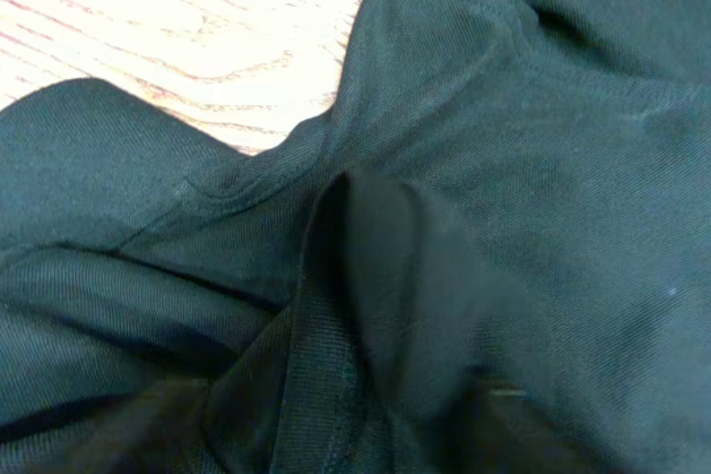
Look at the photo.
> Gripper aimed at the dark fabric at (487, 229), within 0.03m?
No.
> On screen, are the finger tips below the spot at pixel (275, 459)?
No.
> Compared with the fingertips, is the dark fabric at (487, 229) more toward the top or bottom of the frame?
Top.
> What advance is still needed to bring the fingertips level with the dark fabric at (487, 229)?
2.6in.
